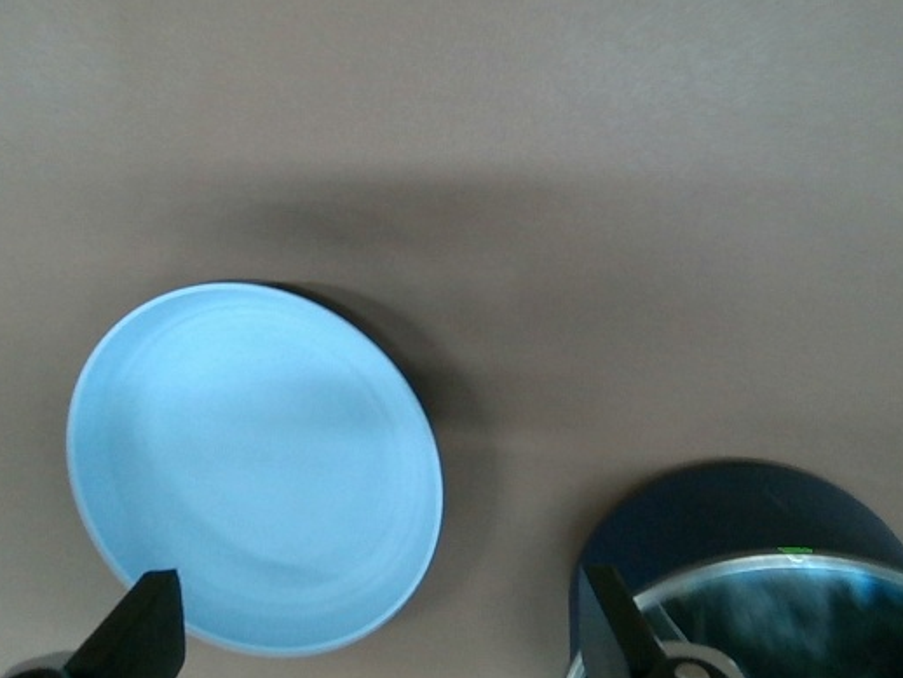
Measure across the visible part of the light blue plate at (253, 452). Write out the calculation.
Actual span ≈ 20.2 cm
Edges: (95, 348), (417, 585)
Span in pixels = √((417 − 95)² + (585 − 348)²) = 400 px
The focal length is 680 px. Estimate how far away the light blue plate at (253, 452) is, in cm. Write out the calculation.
Distance = focal length × actual span ÷ span in pixels = 680 × 20.2 ÷ 400 = 34.3 cm
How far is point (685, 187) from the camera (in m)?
0.294
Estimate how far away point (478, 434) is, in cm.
34.3
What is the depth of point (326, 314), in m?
0.323
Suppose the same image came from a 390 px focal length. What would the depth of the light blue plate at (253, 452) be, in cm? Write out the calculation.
Distance = focal length × actual span ÷ span in pixels = 390 × 20.2 ÷ 400 = 19.7 cm
